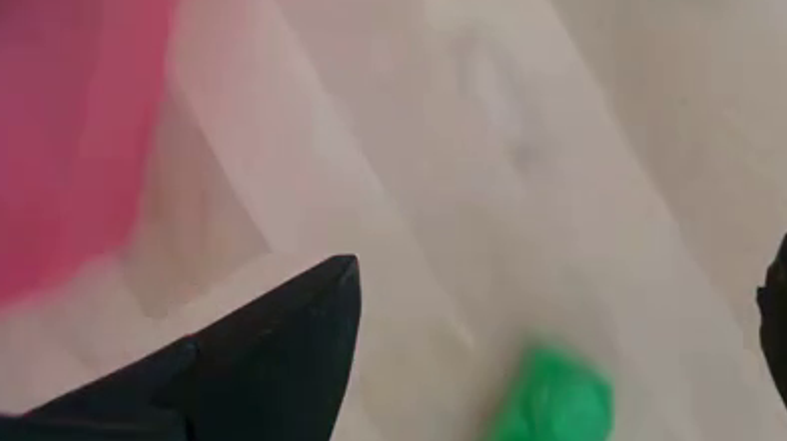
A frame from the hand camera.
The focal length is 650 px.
1. Is a rightward sweep from the image centre the one that risks meeting the green block at [536, 436]?
yes
2. The green block at [536, 436] lands on which side, left or right, if the image is flipped side-to-side?
left
